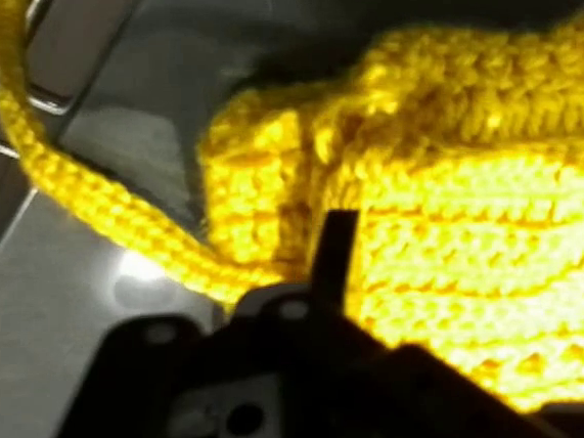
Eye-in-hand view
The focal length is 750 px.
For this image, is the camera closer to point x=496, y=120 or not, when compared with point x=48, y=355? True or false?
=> true
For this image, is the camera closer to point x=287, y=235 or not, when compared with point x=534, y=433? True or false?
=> false
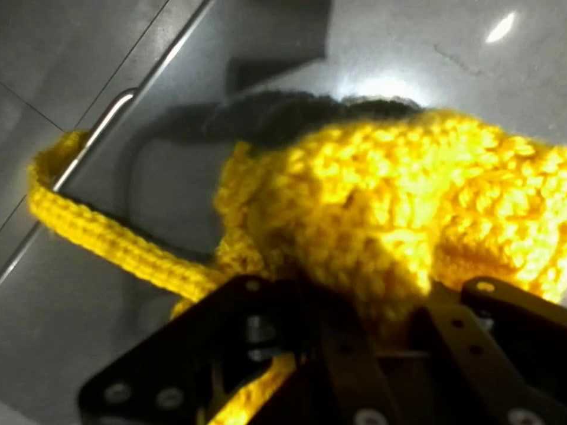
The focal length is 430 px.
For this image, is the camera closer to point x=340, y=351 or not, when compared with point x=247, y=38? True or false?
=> true
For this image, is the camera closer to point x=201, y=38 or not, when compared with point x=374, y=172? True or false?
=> false
